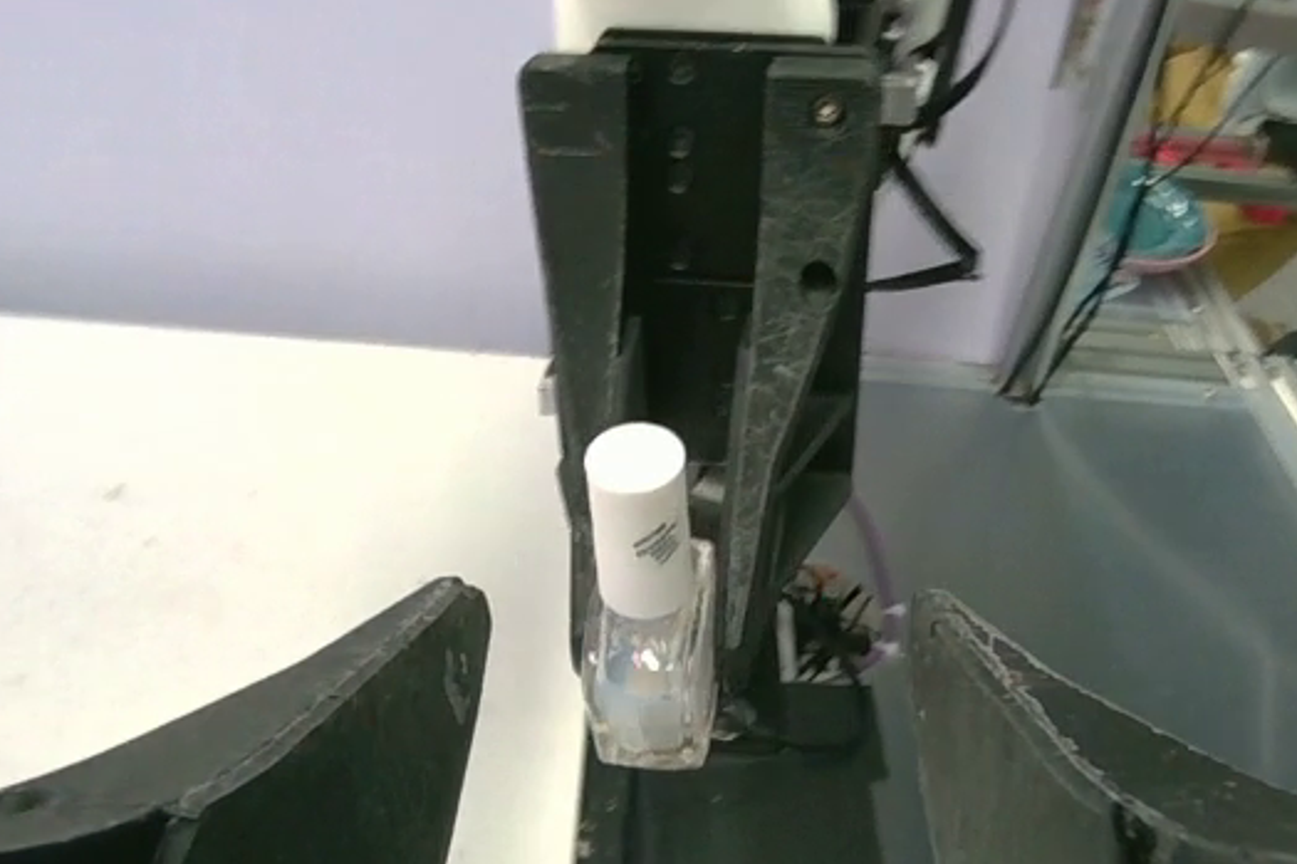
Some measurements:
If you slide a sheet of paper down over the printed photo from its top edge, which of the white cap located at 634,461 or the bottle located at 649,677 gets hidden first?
the white cap
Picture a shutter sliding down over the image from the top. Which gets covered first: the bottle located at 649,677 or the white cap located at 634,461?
the white cap
